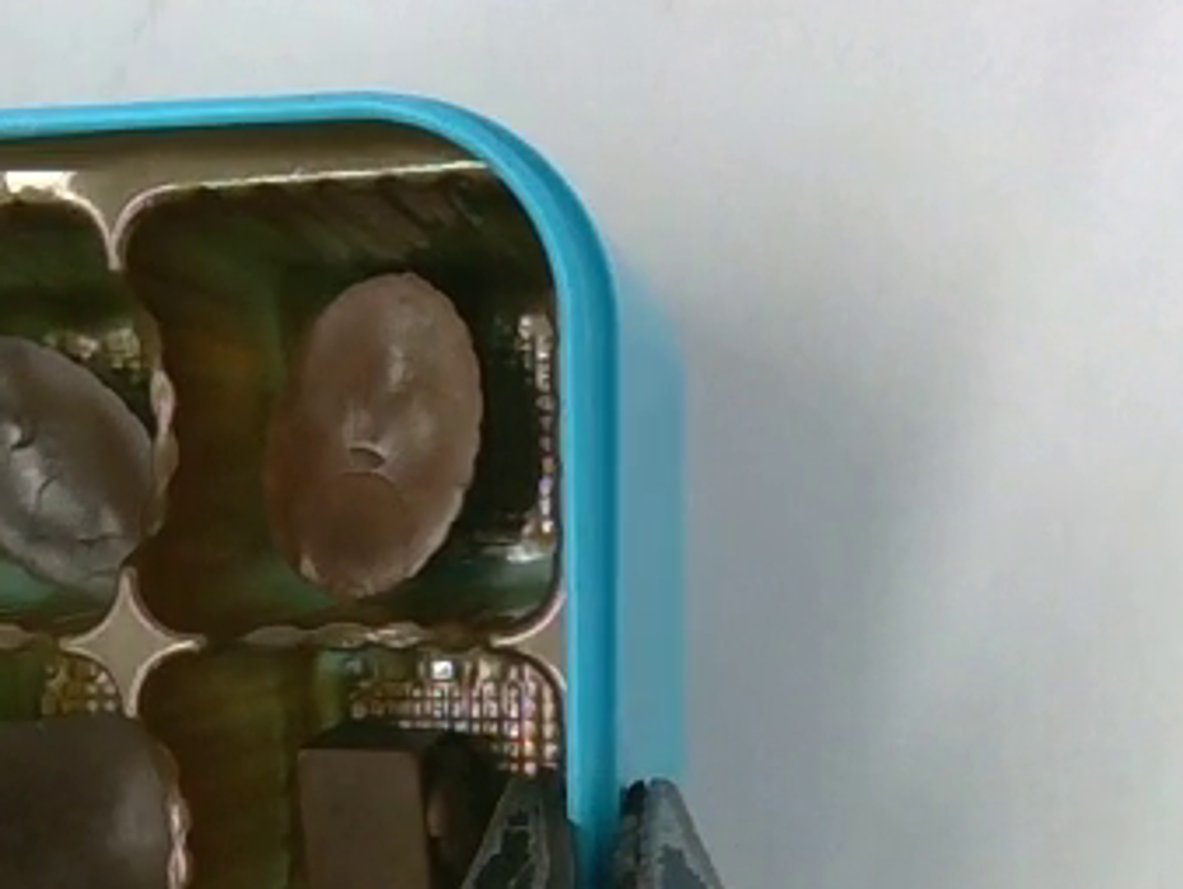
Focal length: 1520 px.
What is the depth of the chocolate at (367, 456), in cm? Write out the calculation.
Real span ≈ 3.3 cm
Edge pixels: (320, 586), (429, 287)
Apparent span = √((429 − 320)² + (586 − 287)²) = 318 px
Distance = focal length × real span / apparent span = 1520 × 3.3 / 318 = 15.8 cm
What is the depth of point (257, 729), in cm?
16.9
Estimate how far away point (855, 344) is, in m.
0.230
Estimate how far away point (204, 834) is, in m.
0.170
